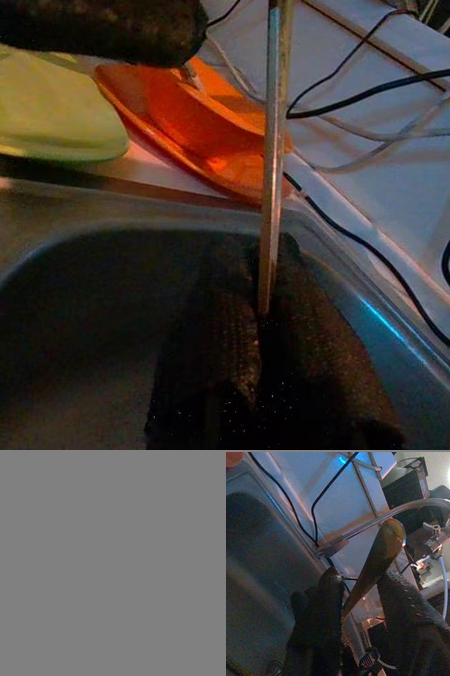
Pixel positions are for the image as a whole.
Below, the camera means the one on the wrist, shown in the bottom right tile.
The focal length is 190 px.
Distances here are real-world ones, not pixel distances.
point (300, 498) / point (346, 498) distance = 11.6 cm
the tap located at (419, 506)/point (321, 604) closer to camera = Point (321, 604)
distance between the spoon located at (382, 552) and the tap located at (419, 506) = 40.4 cm
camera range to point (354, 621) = 56.1 cm
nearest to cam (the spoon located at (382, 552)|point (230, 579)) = The spoon located at (382, 552)
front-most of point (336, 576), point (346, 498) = Point (336, 576)
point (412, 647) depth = 6.1 cm
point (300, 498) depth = 47.1 cm
